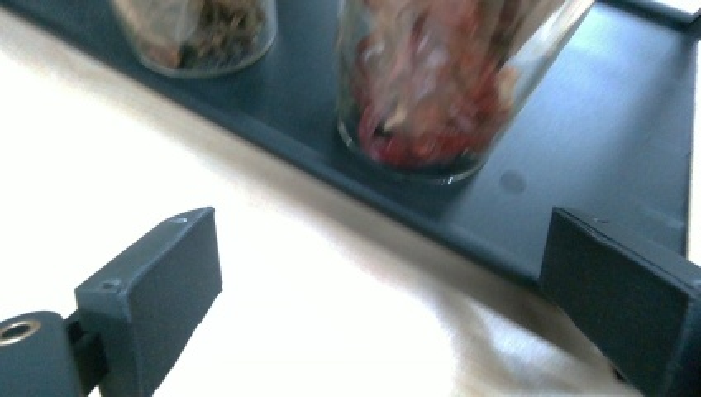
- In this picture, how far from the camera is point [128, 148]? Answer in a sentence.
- By my estimate, point [128, 148] is 142 millimeters from the camera.
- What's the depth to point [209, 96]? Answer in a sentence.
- Point [209, 96] appears at a camera distance of 146 millimeters.
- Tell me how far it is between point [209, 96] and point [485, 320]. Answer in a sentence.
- The real-world distance between point [209, 96] and point [485, 320] is approximately 133 millimeters.
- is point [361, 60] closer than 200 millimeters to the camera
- yes
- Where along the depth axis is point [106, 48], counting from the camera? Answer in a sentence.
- In camera coordinates, point [106, 48] has a depth of 155 millimeters.
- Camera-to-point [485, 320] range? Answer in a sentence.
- The range from the camera to point [485, 320] is 118 millimeters.
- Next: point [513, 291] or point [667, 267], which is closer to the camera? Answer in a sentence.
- When point [513, 291] and point [667, 267] are compared by distance to the camera, the closer is point [667, 267].
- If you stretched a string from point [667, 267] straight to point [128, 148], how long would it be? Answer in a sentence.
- Going straight from point [667, 267] to point [128, 148] covers 167 millimeters.
